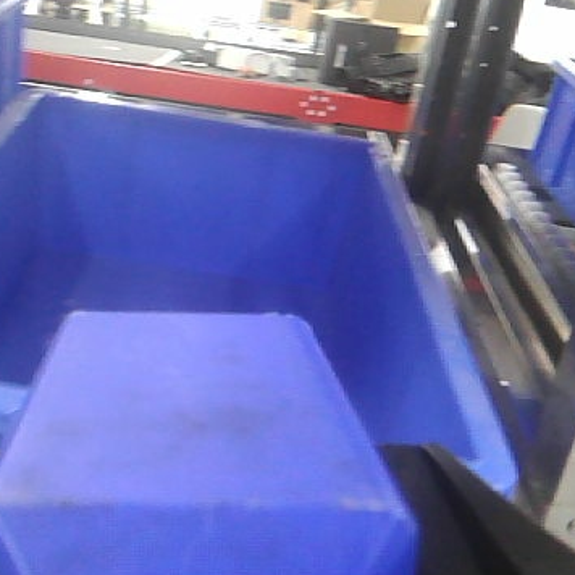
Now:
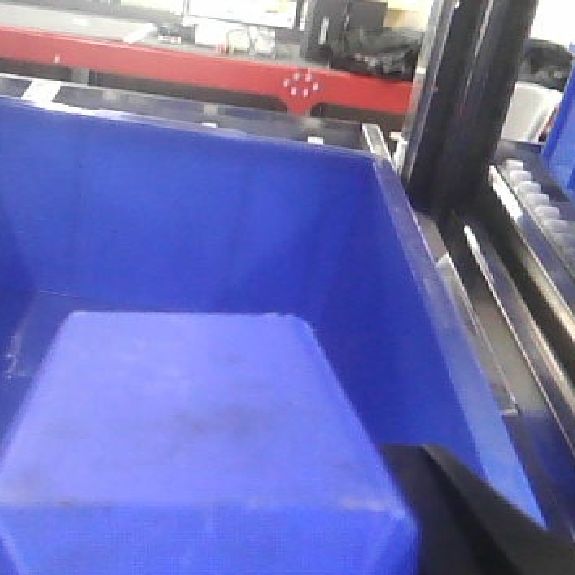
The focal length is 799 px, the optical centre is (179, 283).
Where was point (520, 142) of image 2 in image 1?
[510, 147]
